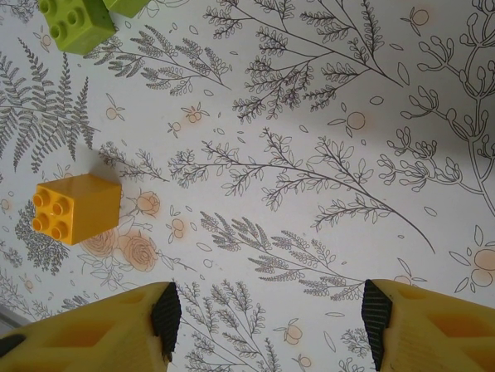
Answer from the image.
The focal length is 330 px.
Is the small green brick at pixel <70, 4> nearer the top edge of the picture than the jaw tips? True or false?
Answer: True.
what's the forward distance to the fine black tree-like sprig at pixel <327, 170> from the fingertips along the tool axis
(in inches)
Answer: Approximately 3.5in.
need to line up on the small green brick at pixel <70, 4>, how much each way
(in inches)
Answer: 4.6in left, 3.2in up.
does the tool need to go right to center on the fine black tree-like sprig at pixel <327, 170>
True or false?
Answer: True.
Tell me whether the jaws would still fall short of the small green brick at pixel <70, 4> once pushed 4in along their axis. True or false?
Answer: True.
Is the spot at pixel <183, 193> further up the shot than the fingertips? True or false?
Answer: True.
